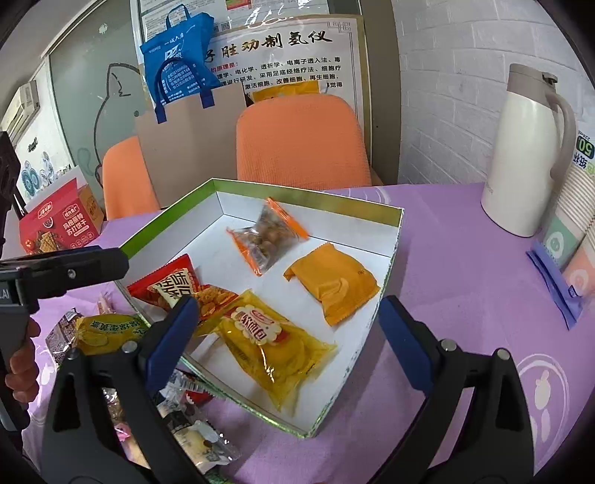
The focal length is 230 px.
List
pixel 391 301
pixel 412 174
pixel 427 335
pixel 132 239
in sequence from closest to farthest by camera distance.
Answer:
pixel 427 335 < pixel 391 301 < pixel 132 239 < pixel 412 174

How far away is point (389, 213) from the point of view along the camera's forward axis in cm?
21.2

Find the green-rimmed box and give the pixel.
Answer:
(394,238)

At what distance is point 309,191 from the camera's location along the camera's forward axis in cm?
25.4

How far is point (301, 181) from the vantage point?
2.026ft

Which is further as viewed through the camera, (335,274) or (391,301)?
(335,274)

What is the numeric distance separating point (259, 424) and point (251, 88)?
0.994 m

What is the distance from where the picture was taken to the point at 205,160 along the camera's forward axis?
2.337 feet

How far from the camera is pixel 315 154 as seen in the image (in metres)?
0.592

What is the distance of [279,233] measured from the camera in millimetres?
256

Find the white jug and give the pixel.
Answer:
[527, 156]

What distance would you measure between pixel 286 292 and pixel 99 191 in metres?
1.597

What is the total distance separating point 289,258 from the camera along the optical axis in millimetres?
271

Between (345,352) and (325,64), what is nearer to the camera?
(345,352)

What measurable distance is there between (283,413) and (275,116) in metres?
0.631

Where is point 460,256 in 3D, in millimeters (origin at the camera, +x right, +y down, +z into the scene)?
(216, 27, 224)

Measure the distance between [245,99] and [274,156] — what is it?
234 millimetres

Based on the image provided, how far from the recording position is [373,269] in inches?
9.29

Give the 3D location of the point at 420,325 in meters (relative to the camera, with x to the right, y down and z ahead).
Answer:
(0.055, 0.038, 0.078)
